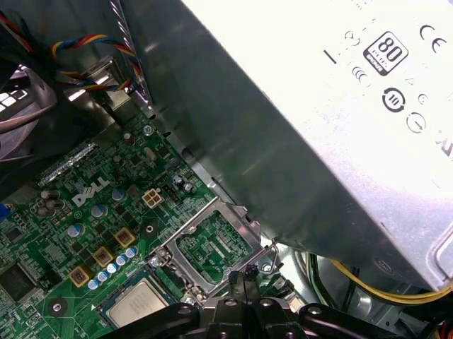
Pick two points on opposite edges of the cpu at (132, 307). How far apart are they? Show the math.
Real span: about 3.4 cm
Edges: (112, 322), (157, 290)
Span in the image = sqrt((157 - 112)^2 + (322 - 290)^2) = 55 px
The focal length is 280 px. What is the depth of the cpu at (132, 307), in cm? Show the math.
Depth = focal length * real span / span in the image = 280 * 3.4 / 55 = 17.3 cm
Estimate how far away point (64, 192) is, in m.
0.191
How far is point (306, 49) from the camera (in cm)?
7.1
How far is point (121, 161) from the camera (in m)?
0.198
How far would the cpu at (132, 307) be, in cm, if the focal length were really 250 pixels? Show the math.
Depth = focal length * real span / span in the image = 250 * 3.4 / 55 = 15.5 cm
